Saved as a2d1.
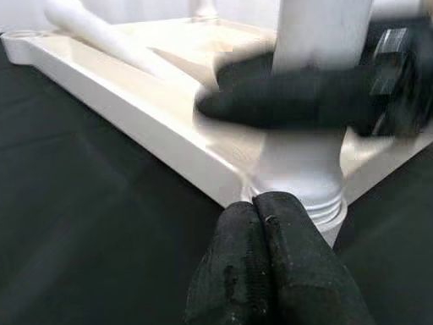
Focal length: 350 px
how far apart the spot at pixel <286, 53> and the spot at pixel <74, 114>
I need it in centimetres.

About 27.1 centimetres.

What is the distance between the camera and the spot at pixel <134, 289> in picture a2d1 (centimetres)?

About 18.0 centimetres.

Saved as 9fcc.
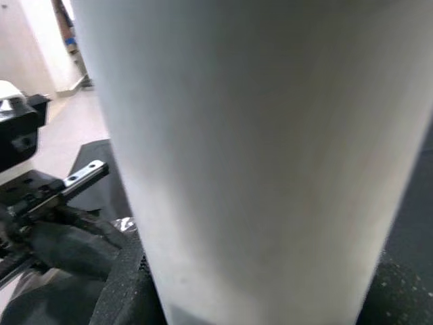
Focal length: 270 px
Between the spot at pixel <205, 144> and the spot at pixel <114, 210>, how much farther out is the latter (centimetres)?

About 31.0 centimetres.

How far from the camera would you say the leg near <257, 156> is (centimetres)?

About 4.4 centimetres.

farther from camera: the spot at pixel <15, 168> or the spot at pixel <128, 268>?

The spot at pixel <15, 168>.

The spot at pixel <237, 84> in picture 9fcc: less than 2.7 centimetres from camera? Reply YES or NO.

NO.

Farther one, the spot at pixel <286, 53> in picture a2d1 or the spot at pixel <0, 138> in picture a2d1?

The spot at pixel <0, 138> in picture a2d1.

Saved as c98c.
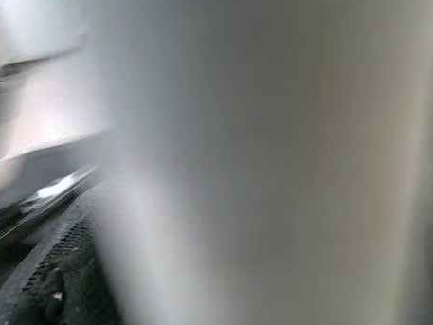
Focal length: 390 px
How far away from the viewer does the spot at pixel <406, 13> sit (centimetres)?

About 4.1 centimetres.

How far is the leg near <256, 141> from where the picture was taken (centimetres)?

About 4.9 centimetres.

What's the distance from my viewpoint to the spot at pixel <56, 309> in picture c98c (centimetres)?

About 6.4 centimetres.

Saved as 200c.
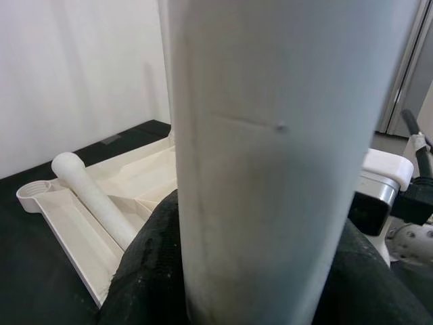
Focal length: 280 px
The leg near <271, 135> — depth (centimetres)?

About 5.4 centimetres.

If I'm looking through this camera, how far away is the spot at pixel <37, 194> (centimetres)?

About 52.5 centimetres.

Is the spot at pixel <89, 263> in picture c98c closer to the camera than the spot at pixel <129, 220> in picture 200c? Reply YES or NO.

YES.

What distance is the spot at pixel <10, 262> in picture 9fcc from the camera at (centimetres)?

About 15.6 centimetres.

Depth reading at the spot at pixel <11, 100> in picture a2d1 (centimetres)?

About 36.4 centimetres.

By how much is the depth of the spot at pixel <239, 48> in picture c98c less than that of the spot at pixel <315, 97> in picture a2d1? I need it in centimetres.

7.4 centimetres.

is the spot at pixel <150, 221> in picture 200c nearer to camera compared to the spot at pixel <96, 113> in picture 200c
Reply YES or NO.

YES.

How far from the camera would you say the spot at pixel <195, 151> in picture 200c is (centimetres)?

About 6.1 centimetres.

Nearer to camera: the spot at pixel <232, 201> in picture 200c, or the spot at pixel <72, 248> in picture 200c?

The spot at pixel <232, 201> in picture 200c.

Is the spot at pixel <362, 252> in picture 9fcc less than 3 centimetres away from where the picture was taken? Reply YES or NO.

NO.

